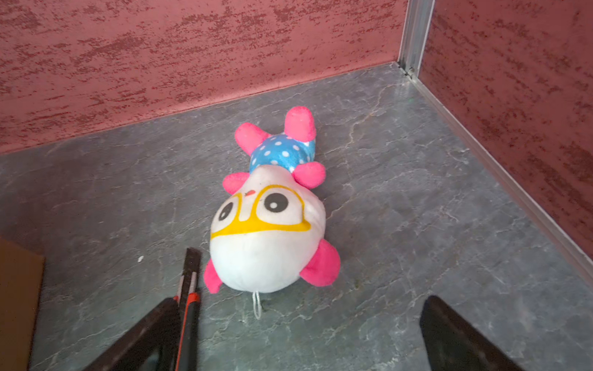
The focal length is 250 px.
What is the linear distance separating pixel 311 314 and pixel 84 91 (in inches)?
20.96

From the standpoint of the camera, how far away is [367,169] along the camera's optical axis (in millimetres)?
344

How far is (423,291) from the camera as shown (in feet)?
0.817

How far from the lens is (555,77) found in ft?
0.889

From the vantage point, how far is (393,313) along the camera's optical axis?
24.2 centimetres

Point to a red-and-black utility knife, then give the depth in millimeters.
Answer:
(188, 301), 262 millimeters

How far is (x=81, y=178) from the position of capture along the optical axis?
41.1cm

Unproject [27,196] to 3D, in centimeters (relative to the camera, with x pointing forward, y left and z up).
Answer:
(40.3, 43.2, -1.6)

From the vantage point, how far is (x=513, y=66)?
315 millimetres

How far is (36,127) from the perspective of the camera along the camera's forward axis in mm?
489

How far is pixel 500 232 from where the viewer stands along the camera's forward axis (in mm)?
270

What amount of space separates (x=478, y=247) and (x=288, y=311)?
8.11 inches

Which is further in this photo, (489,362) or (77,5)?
(77,5)

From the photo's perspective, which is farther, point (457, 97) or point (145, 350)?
point (457, 97)

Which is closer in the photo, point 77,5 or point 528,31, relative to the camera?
point 528,31

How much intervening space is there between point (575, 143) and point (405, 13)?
338mm

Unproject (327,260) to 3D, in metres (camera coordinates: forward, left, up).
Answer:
(0.227, -0.028, -0.061)

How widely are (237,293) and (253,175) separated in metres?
0.120
